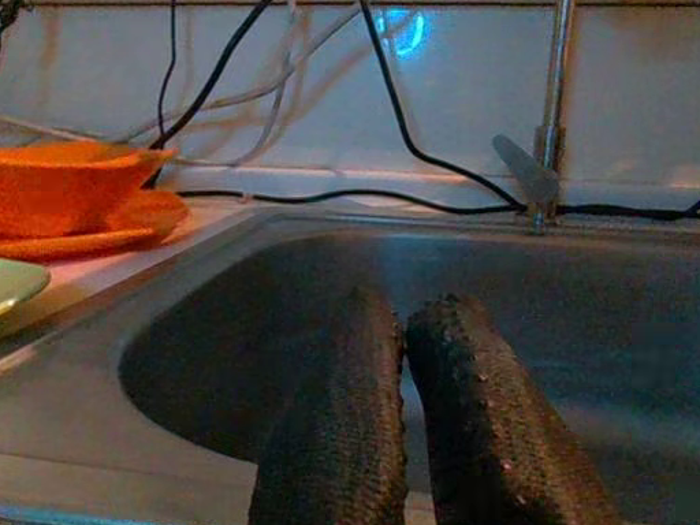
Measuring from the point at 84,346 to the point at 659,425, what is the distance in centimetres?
42.8

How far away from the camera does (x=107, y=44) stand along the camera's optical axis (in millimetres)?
573

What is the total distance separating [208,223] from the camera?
48.9 centimetres

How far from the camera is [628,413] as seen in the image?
0.443 meters

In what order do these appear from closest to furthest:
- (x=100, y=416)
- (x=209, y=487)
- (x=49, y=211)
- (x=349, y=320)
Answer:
(x=349, y=320)
(x=209, y=487)
(x=100, y=416)
(x=49, y=211)

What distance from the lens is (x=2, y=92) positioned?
0.602 metres

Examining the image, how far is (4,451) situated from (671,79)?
21.38 inches

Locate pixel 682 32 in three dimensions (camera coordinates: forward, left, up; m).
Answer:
(0.466, -0.289, 0.200)

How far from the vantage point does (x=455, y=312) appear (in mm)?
87

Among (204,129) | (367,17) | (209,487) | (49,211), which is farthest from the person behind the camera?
(204,129)

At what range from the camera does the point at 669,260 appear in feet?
1.373

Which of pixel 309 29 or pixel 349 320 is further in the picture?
pixel 309 29

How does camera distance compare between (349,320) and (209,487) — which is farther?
(209,487)

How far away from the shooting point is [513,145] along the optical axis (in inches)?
17.98

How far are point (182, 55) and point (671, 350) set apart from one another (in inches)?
20.76

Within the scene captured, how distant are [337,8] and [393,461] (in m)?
0.533

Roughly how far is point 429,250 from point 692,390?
0.238 m

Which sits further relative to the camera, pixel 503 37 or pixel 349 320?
pixel 503 37

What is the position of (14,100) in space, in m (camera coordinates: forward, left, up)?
(0.598, 0.362, 0.175)

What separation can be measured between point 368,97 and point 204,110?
16.9cm

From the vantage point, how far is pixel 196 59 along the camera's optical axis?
0.554m

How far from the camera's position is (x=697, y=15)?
461mm

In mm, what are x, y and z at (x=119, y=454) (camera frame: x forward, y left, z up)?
(149, 63, -52)
